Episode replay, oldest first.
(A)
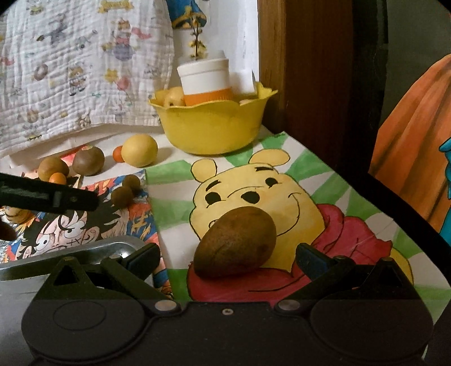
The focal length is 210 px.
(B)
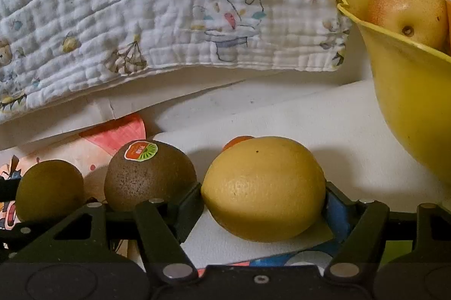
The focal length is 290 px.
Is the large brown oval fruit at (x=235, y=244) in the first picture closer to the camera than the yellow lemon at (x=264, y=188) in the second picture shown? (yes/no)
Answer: no
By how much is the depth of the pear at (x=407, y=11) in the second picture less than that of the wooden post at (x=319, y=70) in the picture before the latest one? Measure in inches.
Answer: 8
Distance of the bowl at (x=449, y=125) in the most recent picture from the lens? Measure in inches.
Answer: 4
